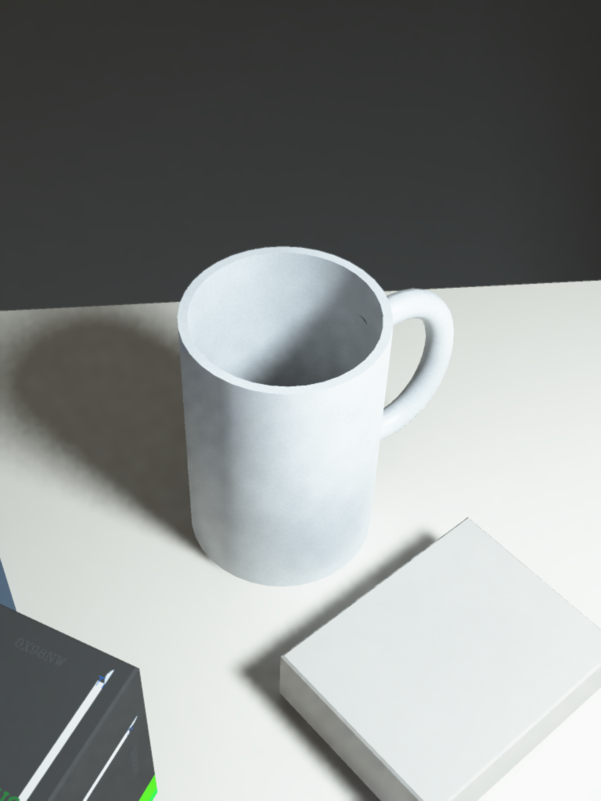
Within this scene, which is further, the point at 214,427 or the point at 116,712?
the point at 214,427

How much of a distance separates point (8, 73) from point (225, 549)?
1.574 m

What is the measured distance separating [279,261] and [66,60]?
1.581m

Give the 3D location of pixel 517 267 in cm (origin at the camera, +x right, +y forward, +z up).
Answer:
(28.5, 151.8, 17.4)

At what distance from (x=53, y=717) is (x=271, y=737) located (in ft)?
0.327

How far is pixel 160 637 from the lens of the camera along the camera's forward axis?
38.8 centimetres

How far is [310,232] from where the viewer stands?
1.556 metres

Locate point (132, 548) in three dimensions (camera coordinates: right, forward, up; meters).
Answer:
(-0.060, 0.413, -0.053)

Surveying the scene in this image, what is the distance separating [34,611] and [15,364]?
0.120m

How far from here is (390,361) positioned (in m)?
0.480

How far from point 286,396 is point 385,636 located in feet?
0.286

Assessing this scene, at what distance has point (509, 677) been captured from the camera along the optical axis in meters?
0.354

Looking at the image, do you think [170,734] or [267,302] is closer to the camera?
[170,734]

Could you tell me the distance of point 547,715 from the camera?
1.142 ft

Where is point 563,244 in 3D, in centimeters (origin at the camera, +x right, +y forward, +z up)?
(35.3, 155.4, 21.0)

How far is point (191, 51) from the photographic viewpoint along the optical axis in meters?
1.863

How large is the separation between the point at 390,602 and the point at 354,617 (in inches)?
0.52

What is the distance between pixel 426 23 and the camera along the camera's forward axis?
6.372 feet

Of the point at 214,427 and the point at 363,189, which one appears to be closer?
the point at 214,427

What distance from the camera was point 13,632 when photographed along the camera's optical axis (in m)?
0.300

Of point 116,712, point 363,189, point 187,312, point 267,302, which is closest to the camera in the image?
point 116,712

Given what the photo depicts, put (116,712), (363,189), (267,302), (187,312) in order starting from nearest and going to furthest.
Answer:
(116,712)
(187,312)
(267,302)
(363,189)

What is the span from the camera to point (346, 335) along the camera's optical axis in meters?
0.390
